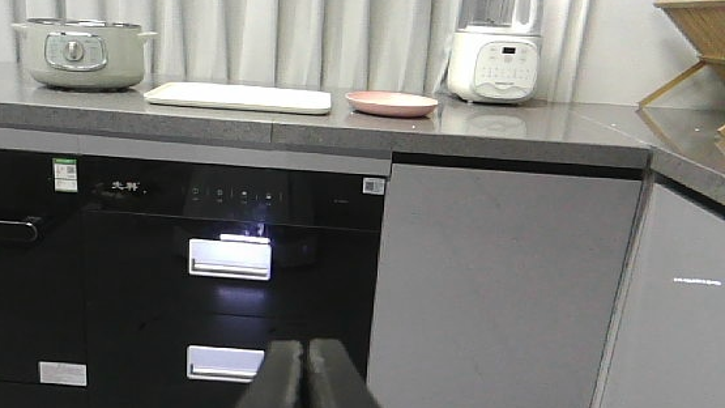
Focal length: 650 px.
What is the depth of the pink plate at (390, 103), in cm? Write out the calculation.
True size ≈ 17.5 cm
Edges: (348, 100), (434, 107)
Apparent size = √((434 - 348)² + (107 - 100)²) = 86 px
Depth = focal length · true size / apparent size = 650 · 17.5 / 86 = 132.3 cm
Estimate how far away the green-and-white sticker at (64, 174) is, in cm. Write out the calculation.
True size ≈ 6.3 cm
Edges: (64, 158), (64, 191)
Apparent size = 191 - 158 = 33 px
Depth = focal length · true size / apparent size = 650 · 6.3 / 33 = 124.1 cm
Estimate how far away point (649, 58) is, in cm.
172.4
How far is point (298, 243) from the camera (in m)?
1.269
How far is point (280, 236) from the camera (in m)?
1.265
